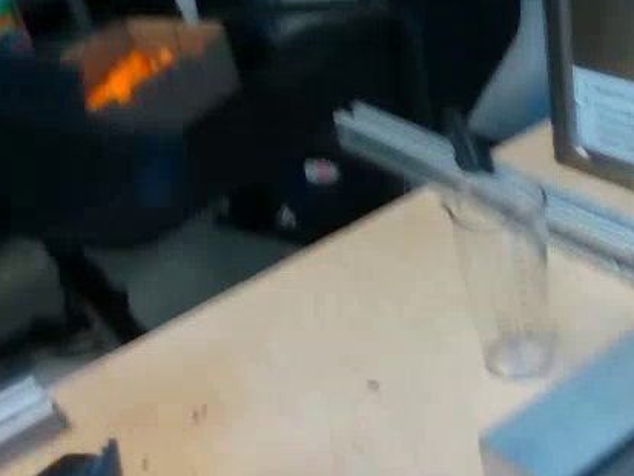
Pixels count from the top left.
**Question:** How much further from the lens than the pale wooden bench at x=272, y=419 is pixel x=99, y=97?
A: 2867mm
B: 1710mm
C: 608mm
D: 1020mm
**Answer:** C

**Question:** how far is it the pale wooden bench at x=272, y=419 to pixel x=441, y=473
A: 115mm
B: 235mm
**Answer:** A

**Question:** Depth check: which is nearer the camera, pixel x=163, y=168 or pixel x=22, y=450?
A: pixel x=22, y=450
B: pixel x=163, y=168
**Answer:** B

